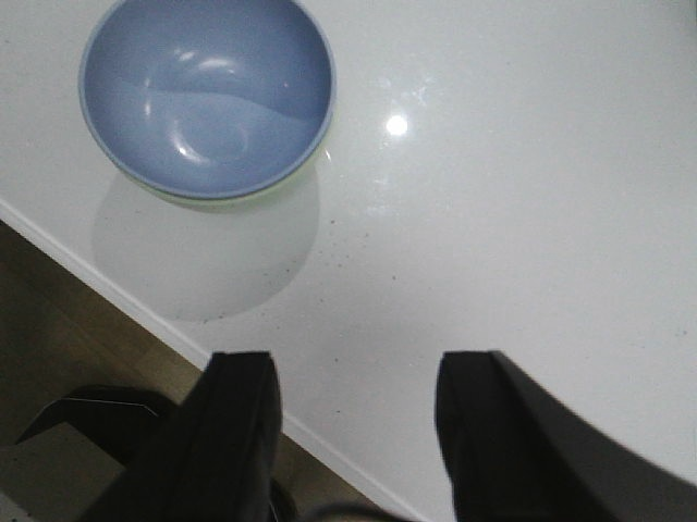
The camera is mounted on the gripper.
**What's the 3D distance the spot at x=63, y=381 to the blue bowl at x=208, y=94? I need it in inches.**
35.4 inches.

**depth of the spot at x=460, y=171
I need it in inches.**
14.2 inches.

